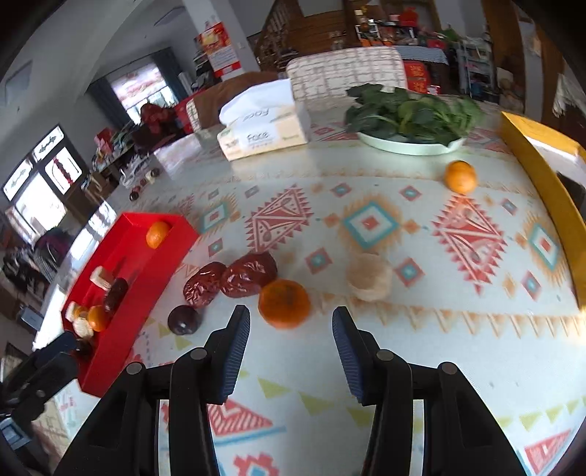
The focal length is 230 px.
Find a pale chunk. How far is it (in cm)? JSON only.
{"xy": [369, 276], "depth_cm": 13.5}
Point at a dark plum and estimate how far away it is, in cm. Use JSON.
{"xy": [184, 320], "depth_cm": 15.9}
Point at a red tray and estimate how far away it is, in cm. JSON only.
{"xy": [143, 278], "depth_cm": 19.3}
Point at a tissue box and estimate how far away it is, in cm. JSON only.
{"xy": [263, 124], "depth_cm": 29.4}
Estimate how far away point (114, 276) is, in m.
0.272
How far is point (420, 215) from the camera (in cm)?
17.2
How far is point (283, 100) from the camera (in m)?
0.288
